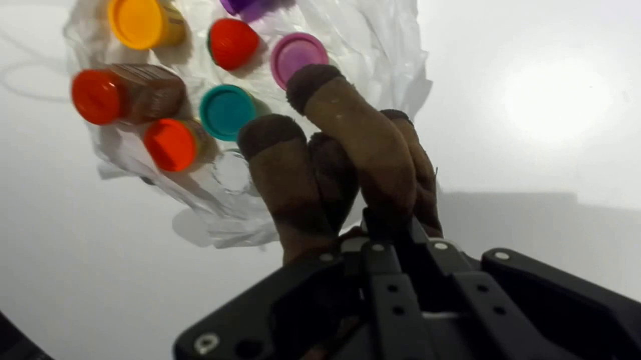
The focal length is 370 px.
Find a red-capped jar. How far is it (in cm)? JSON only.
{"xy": [127, 93], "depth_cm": 30.3}
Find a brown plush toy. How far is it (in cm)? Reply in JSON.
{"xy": [366, 154], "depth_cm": 13.9}
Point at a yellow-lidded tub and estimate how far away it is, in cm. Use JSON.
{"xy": [145, 20], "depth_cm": 32.4}
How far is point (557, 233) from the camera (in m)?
0.38
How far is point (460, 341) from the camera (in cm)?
8.7
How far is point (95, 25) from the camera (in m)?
0.32
